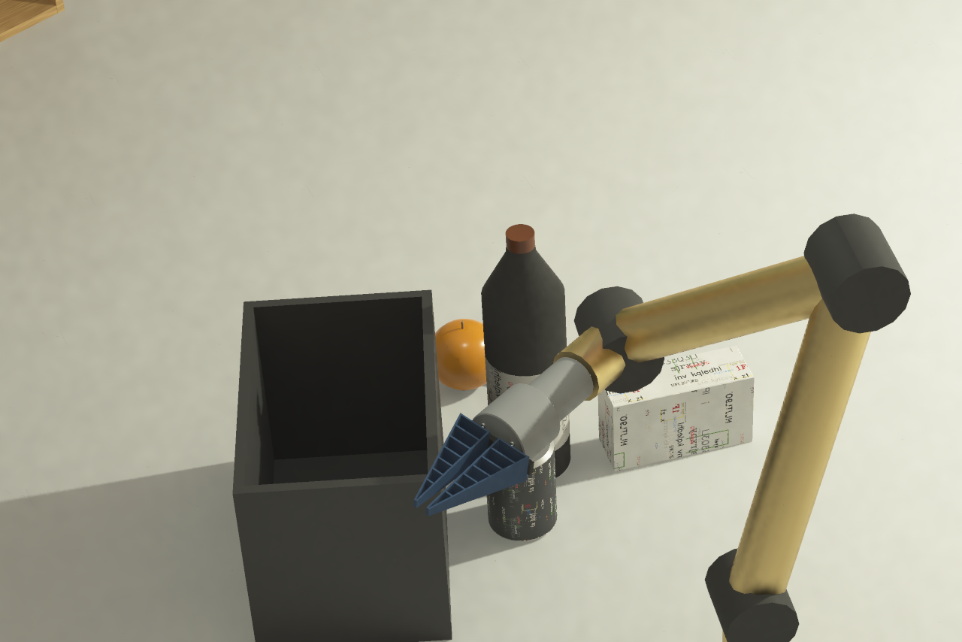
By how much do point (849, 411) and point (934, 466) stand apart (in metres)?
0.125

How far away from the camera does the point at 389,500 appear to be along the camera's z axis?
2.376 m

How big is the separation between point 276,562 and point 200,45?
1183 millimetres

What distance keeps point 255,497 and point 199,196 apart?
0.842 m

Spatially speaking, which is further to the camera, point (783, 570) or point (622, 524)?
point (622, 524)

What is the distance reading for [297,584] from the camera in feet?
8.012

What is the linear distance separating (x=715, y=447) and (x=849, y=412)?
0.164m

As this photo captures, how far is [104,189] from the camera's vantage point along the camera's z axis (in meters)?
3.150

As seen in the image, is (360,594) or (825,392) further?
(360,594)

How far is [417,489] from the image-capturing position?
2.368 meters

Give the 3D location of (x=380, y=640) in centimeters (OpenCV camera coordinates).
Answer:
(-10.2, 32.5, 249.6)

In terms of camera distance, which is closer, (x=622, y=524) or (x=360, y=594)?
(x=360, y=594)

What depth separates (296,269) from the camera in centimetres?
299.8

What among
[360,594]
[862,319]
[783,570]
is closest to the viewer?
[862,319]

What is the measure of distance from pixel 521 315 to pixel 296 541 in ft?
1.113

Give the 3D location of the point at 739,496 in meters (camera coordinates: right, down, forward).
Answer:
(0.280, 0.190, 2.645)

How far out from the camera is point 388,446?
2719mm

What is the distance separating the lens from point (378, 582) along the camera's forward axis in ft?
8.022

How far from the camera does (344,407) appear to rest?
2.680 metres

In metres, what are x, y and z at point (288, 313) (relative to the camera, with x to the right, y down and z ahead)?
(-0.204, -0.008, 2.595)

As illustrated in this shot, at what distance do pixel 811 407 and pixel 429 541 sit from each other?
1.457 feet

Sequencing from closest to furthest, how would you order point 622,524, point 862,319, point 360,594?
point 862,319, point 360,594, point 622,524

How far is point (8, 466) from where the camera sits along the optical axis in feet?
8.994
